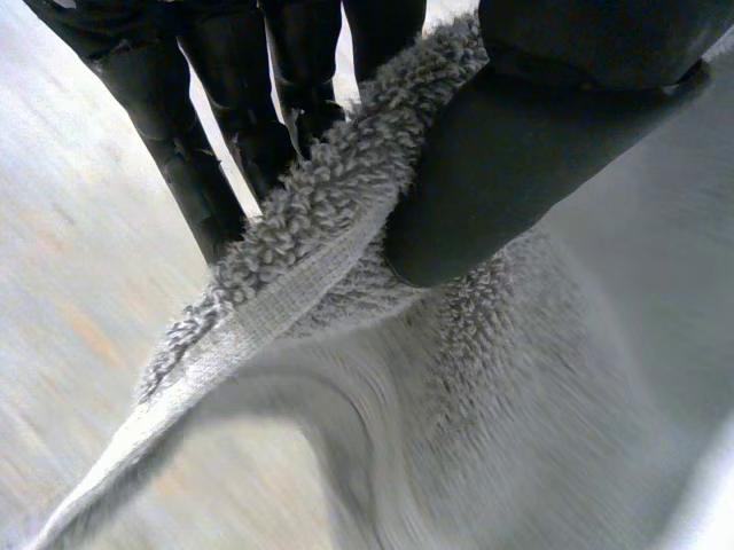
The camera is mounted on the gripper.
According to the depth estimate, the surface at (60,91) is 0.614m from the camera.
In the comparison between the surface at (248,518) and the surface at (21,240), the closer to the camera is the surface at (248,518).
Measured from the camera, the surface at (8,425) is 0.515m away.
